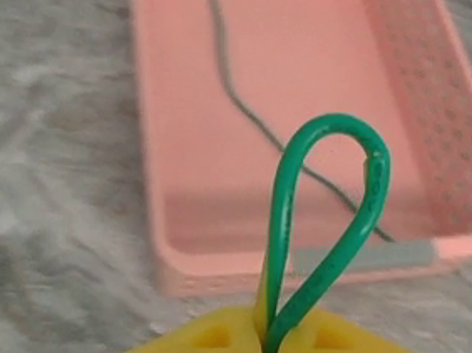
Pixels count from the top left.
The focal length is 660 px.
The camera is 37.7 cm above the table.
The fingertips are 28.4 cm off the table.
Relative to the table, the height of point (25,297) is 0.0 cm.
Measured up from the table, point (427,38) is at 6.2 cm.
